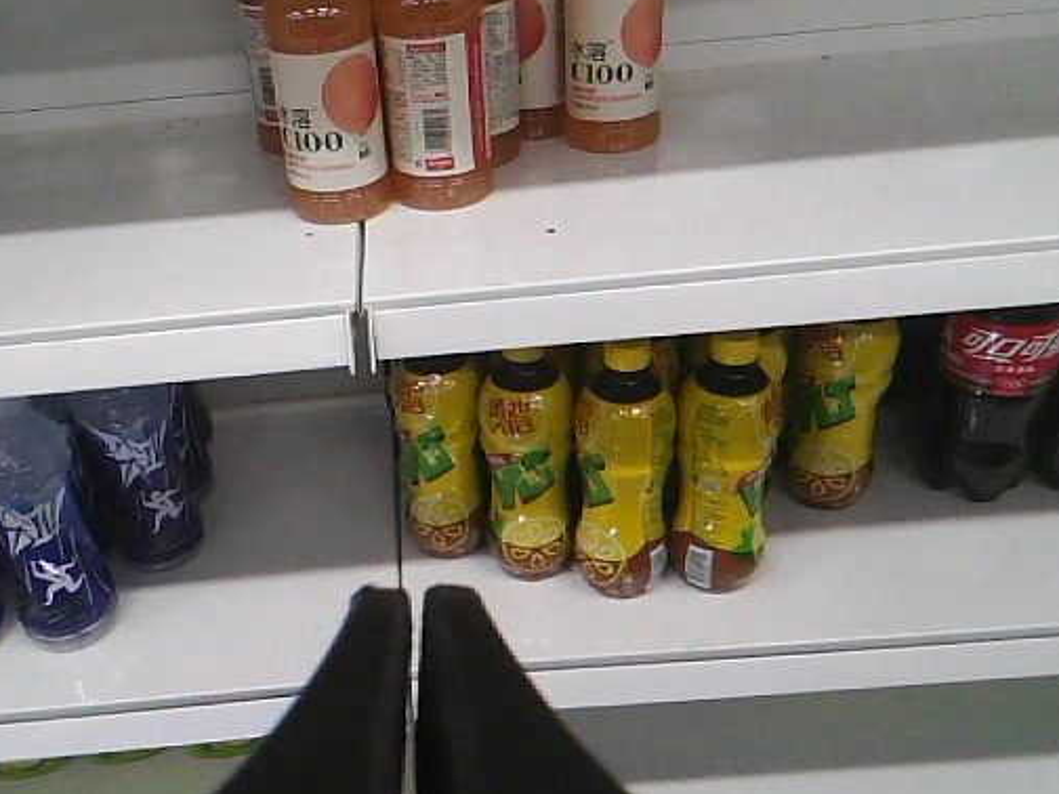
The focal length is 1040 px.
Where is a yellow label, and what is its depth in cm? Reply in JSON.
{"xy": [723, 431], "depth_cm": 67.9}
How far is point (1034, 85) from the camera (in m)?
0.73
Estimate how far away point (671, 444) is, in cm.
70.5
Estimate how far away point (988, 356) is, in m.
0.75
